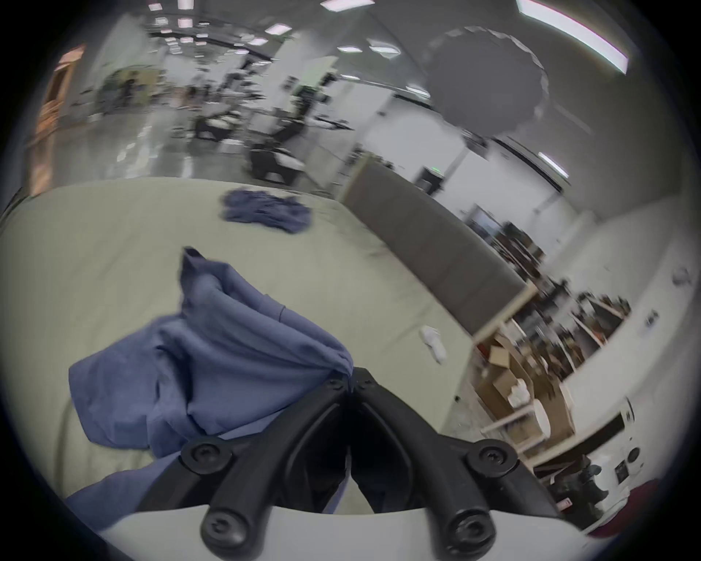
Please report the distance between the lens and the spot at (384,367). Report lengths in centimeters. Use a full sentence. The spot at (384,367) is at a depth of 46.5 cm.
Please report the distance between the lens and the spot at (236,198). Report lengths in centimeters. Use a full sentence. The spot at (236,198) is at a depth of 59.8 cm.
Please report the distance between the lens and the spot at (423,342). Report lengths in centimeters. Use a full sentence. The spot at (423,342) is at a depth of 63.0 cm.
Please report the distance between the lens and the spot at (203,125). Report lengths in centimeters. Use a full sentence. The spot at (203,125) is at a depth of 215.1 cm.
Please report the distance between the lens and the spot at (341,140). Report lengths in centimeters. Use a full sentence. The spot at (341,140) is at a depth of 250.2 cm.
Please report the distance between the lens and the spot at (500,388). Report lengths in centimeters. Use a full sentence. The spot at (500,388) is at a depth of 128.9 cm.
